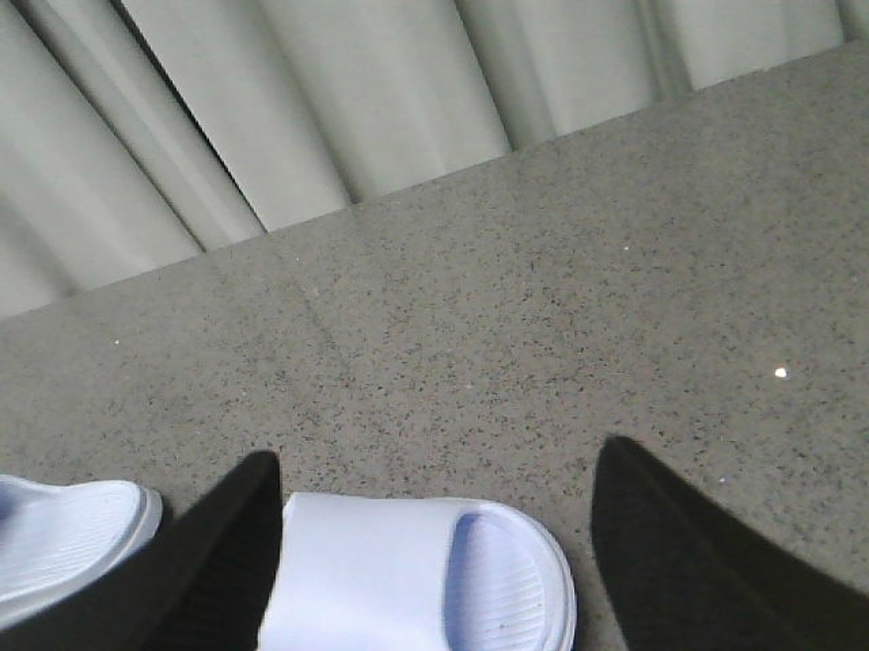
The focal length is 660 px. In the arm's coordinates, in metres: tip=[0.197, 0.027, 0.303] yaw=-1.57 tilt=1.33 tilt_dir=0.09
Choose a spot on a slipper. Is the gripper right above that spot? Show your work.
Slipper: at (384, 575)
Where the gripper would land: below the image
Gap right in the image ~ -0.076 m
Gap up in the image ~ 0.085 m
Image right, in the arm's axes = (cos(yaw), sin(yaw)) = (cos(-1.57), sin(-1.57)) = (0.001, -1.000)
Image up, in the arm's axes = (-sin(yaw), cos(yaw)) = (1.000, 0.001)
Move = gap right * image right + gap up * image up = -0.076 * (0.001, -1.000) + 0.085 * (1.000, 0.001) = (0.085, 0.076) m
Goal = tip + move = (0.197, 0.027) + (0.085, 0.076) = (0.282, 0.103) m
Distance to move = sqrt(0.085**2 + 0.076**2) = 0.114 m
Lined up (within 0.02 m)? 0.114 >= 0.02, so no
